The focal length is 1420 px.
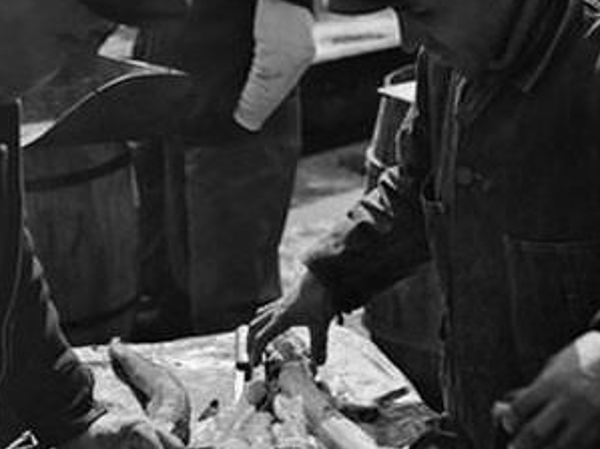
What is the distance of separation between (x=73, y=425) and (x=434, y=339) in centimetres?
233

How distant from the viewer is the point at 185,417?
277 cm

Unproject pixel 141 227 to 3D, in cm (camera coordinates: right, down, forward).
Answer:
(-64, 1, 572)

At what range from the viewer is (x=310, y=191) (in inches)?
300

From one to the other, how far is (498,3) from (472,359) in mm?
664

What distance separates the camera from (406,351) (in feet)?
15.8

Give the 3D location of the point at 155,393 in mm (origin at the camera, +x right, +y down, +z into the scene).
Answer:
(-297, 348, 2890)

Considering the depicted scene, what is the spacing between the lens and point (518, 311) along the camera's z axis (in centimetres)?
248

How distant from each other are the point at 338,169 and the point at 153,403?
5204 mm

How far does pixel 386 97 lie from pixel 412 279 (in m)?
0.61

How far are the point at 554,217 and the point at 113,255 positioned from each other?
2479 millimetres

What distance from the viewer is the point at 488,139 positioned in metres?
2.48

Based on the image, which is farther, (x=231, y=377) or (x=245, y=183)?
(x=245, y=183)

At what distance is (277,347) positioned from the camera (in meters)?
3.06

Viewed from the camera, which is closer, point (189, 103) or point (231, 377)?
point (231, 377)

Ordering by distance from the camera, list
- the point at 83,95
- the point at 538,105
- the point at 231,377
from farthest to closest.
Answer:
the point at 83,95
the point at 231,377
the point at 538,105

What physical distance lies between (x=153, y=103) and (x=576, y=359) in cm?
267

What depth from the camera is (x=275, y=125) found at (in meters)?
5.01

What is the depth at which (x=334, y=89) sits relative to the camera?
8.29 metres

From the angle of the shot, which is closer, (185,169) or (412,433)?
(412,433)

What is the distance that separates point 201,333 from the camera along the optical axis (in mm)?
5139

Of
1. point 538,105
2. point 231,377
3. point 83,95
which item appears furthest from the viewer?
point 83,95

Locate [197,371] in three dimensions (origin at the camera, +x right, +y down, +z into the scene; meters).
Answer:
(-0.22, 0.32, 3.09)
